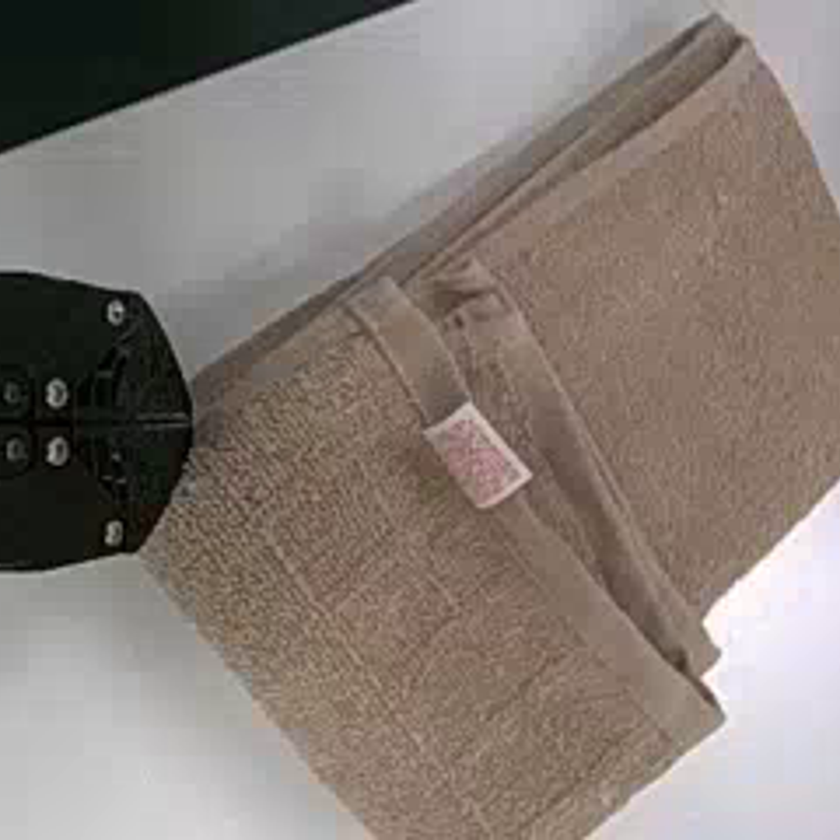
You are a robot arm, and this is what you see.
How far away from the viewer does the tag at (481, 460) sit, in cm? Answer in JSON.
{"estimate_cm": 21.8}
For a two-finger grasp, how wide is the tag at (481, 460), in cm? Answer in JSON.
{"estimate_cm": 1.7}
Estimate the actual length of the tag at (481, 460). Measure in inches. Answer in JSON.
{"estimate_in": 1.1}
